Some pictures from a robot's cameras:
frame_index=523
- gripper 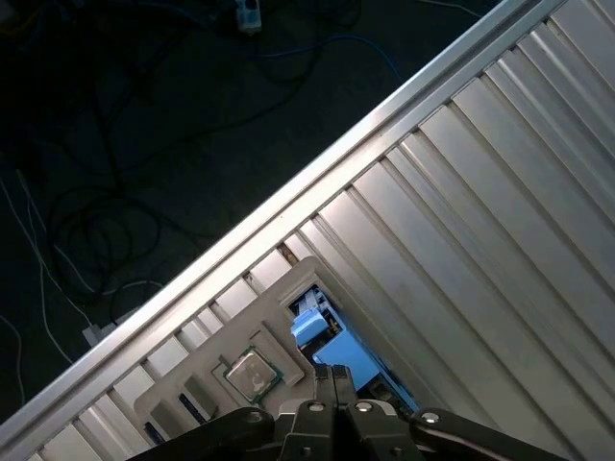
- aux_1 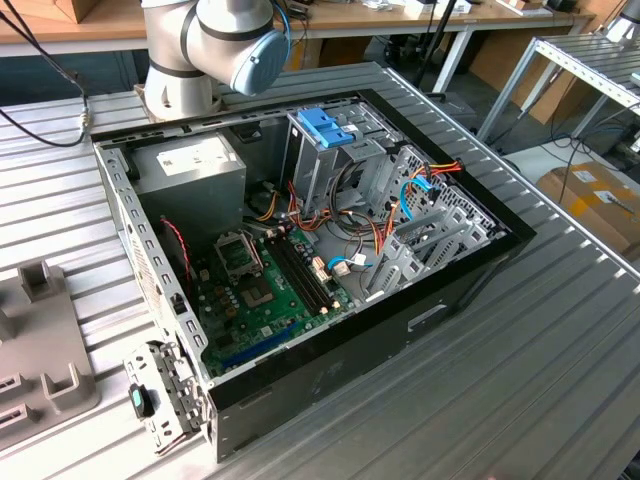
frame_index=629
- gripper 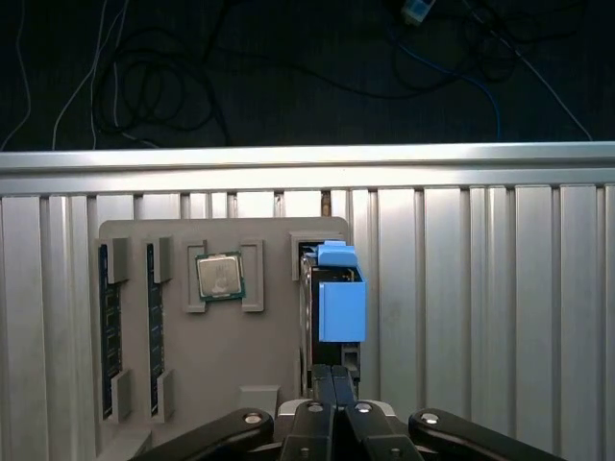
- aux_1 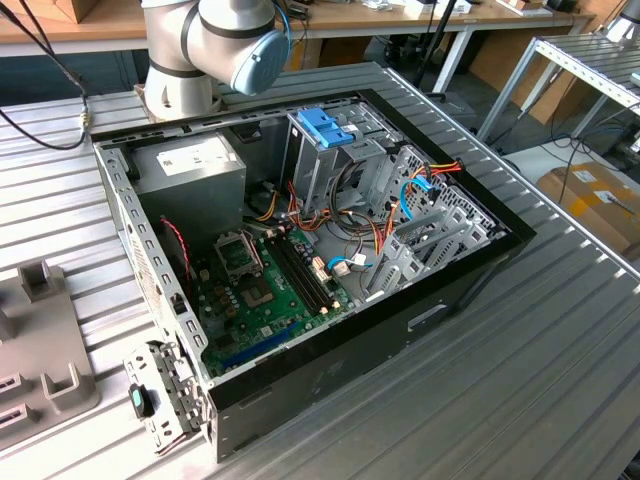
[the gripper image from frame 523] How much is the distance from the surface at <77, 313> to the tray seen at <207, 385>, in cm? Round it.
About 104 cm, straight-line.
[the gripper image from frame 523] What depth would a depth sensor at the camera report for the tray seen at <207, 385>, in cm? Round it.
Roughly 32 cm from the viewpoint.
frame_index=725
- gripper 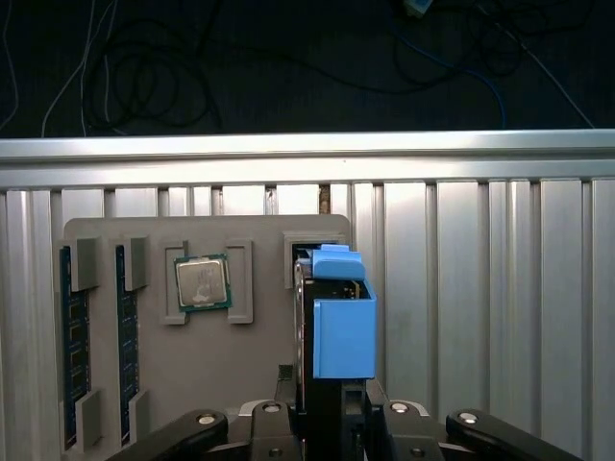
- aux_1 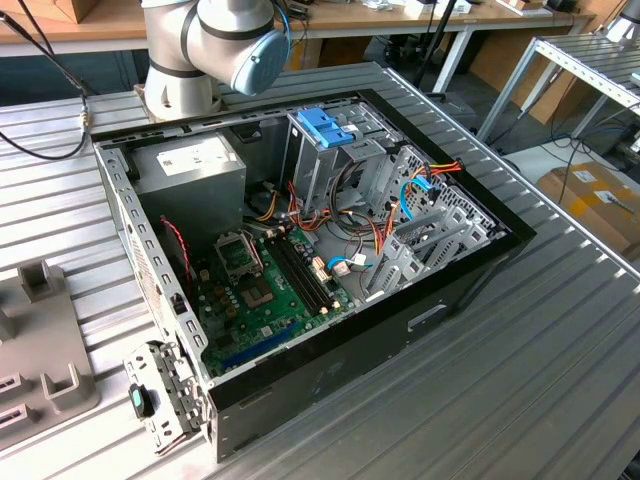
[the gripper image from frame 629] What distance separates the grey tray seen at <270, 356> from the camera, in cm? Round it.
Its depth is about 32 cm.
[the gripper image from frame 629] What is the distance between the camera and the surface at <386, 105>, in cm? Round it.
113 cm from the camera.
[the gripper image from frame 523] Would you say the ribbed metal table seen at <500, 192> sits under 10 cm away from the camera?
No.
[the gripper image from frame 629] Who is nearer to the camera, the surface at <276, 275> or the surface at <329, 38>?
The surface at <276, 275> is the nearer one.
